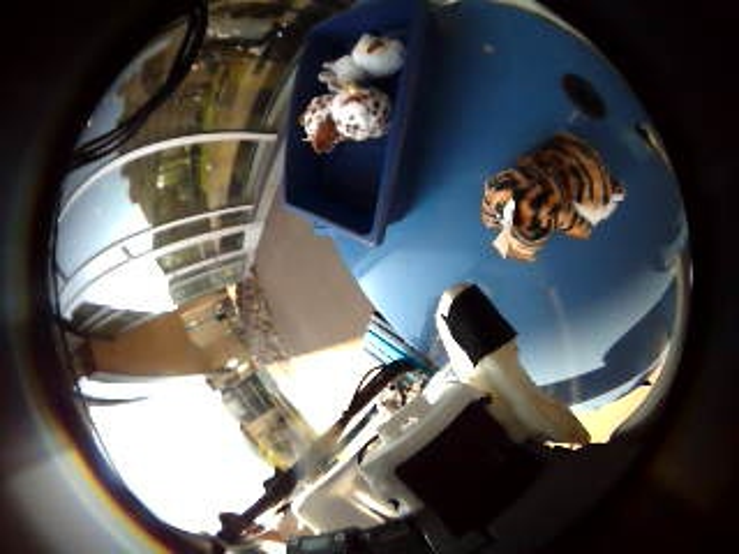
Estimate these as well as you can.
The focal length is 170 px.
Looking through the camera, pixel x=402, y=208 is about 269 millimetres away.
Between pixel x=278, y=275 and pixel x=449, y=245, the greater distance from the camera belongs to pixel x=278, y=275.
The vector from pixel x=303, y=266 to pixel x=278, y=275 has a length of 969 millimetres.
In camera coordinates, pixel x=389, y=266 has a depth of 328 millimetres.
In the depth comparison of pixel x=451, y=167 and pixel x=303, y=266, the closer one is pixel x=451, y=167.
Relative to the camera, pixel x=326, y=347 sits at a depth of 2412 millimetres.
